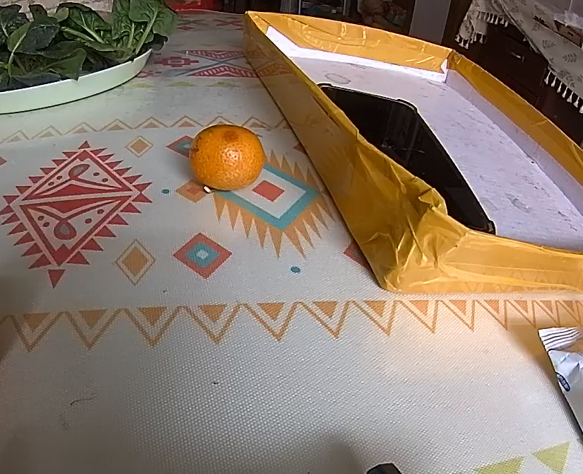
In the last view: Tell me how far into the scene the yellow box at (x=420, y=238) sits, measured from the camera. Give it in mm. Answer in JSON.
{"result_mm": 150}
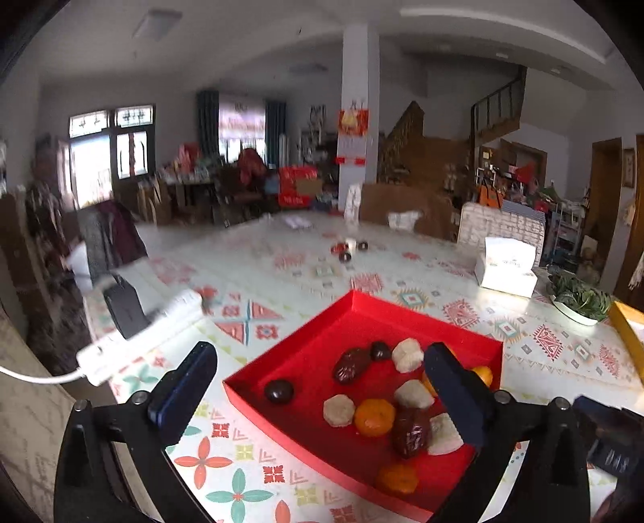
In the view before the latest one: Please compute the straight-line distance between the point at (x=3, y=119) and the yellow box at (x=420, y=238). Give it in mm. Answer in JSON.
{"result_mm": 267}
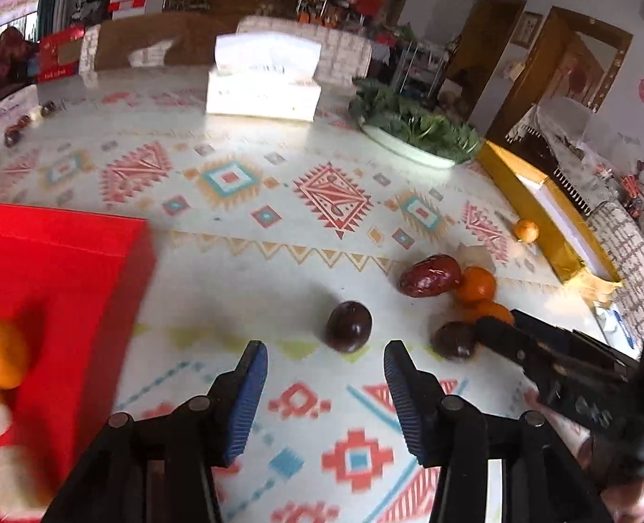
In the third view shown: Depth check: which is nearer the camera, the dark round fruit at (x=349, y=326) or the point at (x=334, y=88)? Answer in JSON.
{"result": "dark round fruit at (x=349, y=326)"}
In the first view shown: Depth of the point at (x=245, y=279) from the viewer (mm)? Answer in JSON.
{"result_mm": 162}
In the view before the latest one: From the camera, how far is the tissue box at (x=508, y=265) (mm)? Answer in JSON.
{"result_mm": 414}
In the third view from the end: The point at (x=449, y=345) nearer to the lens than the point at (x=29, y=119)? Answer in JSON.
{"result": true}
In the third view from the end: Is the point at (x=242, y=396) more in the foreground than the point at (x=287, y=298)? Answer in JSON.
{"result": true}
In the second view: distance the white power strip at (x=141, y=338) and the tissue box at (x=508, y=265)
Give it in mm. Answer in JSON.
{"result_mm": 656}
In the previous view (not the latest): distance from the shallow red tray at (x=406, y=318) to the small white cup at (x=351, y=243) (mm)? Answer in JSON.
{"result_mm": 329}
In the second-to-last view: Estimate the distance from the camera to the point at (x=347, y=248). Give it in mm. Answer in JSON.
{"result_mm": 607}
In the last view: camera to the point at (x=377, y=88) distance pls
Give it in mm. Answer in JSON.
{"result_mm": 369}
